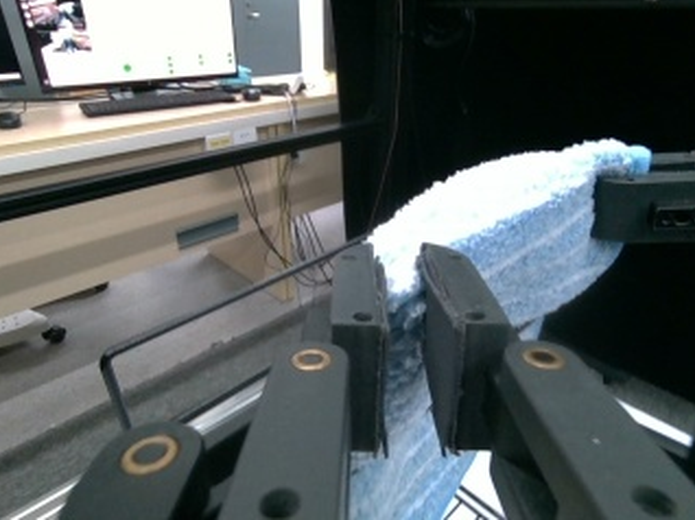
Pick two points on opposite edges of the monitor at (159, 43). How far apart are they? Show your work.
Real size ≈ 61.6 cm
Opposite edges: (29, 43), (234, 43)
Size in the image = 234 − 29 = 205 px
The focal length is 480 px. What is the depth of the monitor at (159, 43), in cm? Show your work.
Distance from the camera = focal length × real size / size in the image = 480 × 61.6 / 205 = 144.2 cm
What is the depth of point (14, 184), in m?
1.061
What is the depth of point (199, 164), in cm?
103.3
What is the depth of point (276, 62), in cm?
471.6
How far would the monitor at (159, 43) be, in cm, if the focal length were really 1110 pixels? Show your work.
Distance from the camera = focal length × real size / size in the image = 1110 × 61.6 / 205 = 333.5 cm
